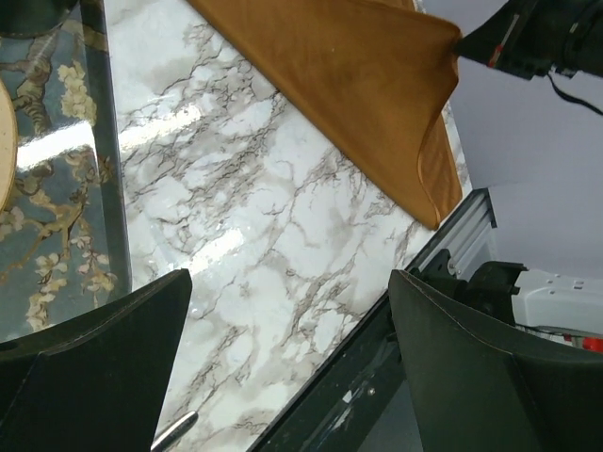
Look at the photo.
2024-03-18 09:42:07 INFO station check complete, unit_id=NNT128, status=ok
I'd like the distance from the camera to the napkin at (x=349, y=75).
479 mm.
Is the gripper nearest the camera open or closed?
The gripper is open, with a wide gap between its two dark fingers.
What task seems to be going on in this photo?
A robot seems to be handling a brown cloth on a marble-patterned table.
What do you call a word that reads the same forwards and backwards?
A word that reads the same in both directions is called a palindrome.
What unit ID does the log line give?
The log line gives the unit ID as NNT128.
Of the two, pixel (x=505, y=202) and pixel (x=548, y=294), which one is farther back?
Pixel (x=505, y=202).
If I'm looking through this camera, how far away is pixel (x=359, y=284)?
496 mm.
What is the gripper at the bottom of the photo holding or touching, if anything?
Nothing
